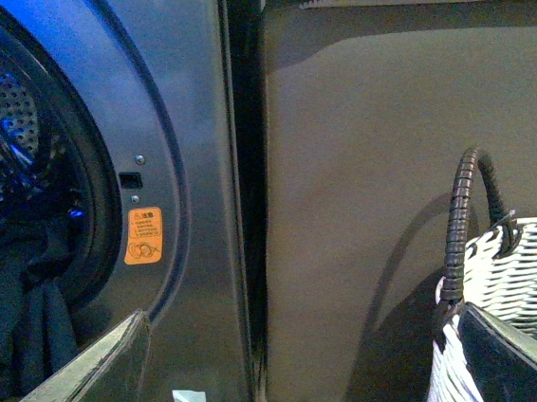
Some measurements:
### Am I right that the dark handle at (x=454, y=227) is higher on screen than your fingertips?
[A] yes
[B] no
[A]

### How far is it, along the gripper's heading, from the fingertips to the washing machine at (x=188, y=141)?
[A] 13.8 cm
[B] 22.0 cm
[B]

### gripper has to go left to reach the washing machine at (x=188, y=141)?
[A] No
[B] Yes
[B]

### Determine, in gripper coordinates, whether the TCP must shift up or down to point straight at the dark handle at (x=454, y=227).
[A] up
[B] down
[B]

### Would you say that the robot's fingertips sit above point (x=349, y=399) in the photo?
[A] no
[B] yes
[B]

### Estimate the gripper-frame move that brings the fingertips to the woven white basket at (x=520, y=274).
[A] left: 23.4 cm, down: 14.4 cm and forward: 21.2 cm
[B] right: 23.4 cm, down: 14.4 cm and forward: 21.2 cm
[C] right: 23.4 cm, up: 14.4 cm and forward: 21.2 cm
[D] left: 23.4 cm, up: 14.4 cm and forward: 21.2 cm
[B]

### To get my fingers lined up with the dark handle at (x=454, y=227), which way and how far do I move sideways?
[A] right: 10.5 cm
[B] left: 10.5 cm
[A]

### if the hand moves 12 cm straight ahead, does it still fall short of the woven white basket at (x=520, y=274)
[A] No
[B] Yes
[B]

